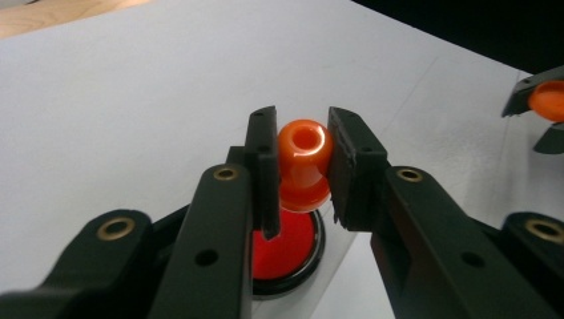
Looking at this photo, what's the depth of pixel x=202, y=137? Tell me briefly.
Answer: From the lens, pixel x=202, y=137 is about 204 mm away.
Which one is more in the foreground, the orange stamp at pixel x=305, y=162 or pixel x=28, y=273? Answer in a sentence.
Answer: Comparing the orange stamp at pixel x=305, y=162 and pixel x=28, y=273, the smaller distance from the camera belongs to the orange stamp at pixel x=305, y=162.
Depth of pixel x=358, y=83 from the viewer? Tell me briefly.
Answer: The picture puts pixel x=358, y=83 at a depth of 285 mm.
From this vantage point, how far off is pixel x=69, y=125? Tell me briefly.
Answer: Pixel x=69, y=125 is at a depth of 192 mm.
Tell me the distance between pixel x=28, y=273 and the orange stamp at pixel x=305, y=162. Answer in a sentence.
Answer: Measured point to point, pixel x=28, y=273 and the orange stamp at pixel x=305, y=162 are 140 mm apart.
